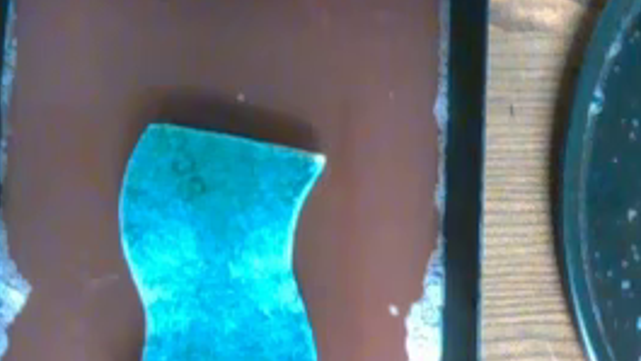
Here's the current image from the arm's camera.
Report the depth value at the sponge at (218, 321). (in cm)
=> 30.0 cm
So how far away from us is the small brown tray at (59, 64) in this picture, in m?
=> 0.322 m
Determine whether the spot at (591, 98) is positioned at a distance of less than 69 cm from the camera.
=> Yes
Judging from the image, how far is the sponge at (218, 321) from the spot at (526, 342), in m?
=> 0.137 m
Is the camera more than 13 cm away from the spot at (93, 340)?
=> Yes
